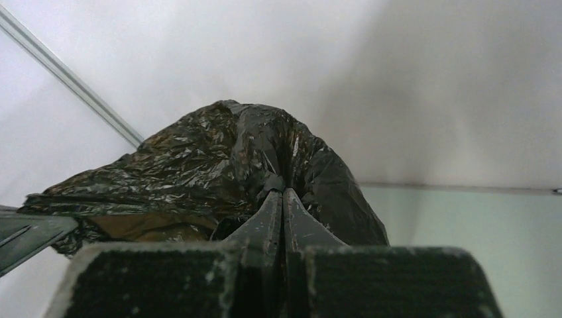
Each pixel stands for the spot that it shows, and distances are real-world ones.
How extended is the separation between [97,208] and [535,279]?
59.5cm

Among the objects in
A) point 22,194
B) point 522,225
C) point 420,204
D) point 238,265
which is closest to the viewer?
point 238,265

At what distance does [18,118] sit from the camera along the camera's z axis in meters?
0.638

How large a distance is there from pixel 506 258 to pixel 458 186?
0.511 ft

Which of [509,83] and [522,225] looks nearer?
[509,83]

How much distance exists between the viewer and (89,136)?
0.758 m

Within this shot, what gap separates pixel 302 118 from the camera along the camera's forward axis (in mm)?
574

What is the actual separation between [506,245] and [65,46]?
95.3cm

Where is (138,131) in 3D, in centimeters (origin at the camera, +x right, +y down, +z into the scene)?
(-42.4, -8.1, 83.0)

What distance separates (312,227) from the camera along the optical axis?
0.299 feet

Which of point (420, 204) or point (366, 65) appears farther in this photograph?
point (420, 204)

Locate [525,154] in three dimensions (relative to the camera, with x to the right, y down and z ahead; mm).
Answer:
(402, -8, 468)

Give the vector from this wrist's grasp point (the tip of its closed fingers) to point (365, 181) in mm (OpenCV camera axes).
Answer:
(194, 36, 519)

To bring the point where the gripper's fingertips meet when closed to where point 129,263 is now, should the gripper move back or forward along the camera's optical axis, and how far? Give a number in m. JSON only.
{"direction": "back", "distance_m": 0.116}

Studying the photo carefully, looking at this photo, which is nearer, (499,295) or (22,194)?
(499,295)

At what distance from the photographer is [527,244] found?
464 mm

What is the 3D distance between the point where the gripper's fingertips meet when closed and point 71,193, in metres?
0.223

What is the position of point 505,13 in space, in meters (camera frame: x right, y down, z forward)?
(0.259, -0.170, 0.330)

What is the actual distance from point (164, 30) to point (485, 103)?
1.782 ft

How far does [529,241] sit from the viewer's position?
465 mm

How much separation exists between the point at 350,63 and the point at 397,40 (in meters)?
0.075

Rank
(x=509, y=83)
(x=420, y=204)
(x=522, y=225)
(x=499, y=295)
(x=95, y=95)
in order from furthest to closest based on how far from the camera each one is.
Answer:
(x=95, y=95)
(x=420, y=204)
(x=522, y=225)
(x=499, y=295)
(x=509, y=83)

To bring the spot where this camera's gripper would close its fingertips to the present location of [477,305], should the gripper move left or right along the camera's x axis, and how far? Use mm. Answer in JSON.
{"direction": "right", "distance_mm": 22}

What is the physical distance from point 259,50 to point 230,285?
491 mm

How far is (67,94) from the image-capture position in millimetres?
714

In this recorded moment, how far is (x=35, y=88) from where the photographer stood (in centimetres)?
66.0

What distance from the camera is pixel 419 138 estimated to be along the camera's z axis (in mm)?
517
